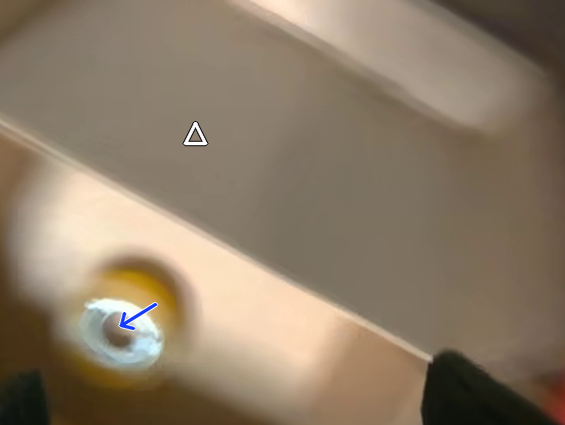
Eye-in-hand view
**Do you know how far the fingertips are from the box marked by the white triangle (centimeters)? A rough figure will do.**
12 cm

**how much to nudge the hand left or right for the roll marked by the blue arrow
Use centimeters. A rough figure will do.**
5 cm left

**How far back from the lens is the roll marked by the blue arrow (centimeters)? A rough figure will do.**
27 cm

